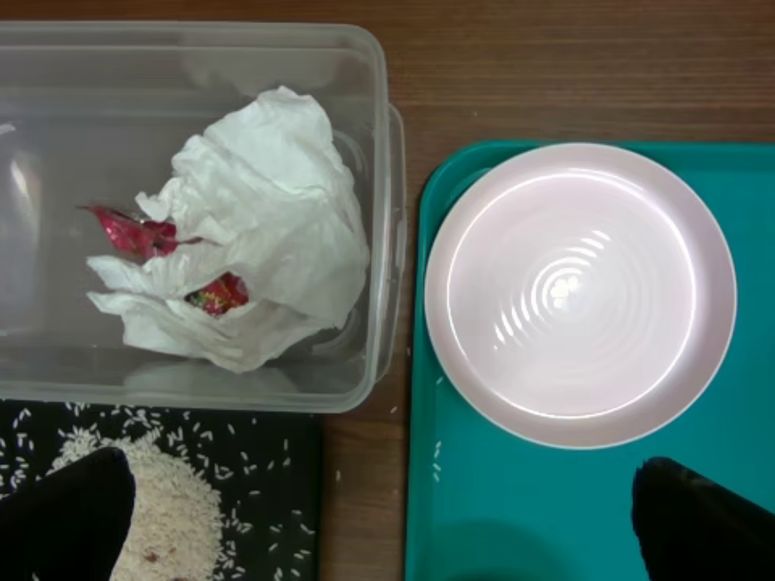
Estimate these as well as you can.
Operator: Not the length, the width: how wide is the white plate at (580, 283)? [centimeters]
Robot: 18.4 cm
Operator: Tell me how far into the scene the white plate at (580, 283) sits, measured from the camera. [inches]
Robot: 13.1 in
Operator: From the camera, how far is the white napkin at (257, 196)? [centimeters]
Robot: 32.5 cm
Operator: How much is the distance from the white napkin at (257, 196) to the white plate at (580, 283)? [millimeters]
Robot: 210 mm
